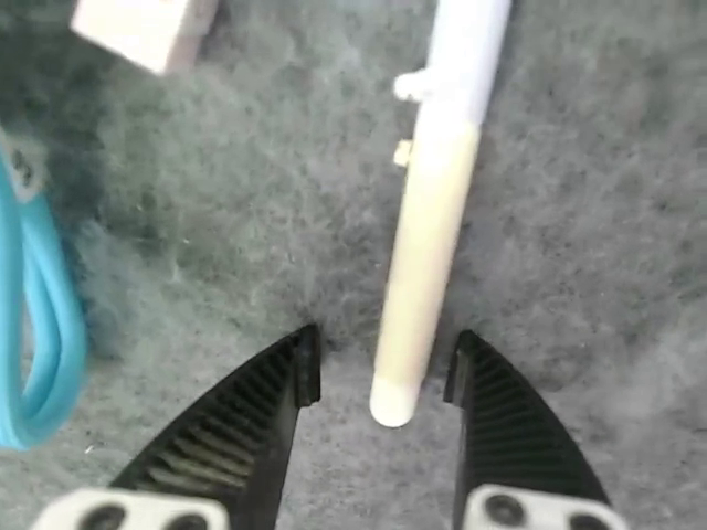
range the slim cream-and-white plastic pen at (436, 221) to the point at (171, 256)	5.8cm.
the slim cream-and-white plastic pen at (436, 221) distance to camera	10.2cm.
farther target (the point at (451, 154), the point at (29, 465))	The point at (29, 465).
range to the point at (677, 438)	12.9cm.
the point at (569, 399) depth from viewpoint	12.4cm.
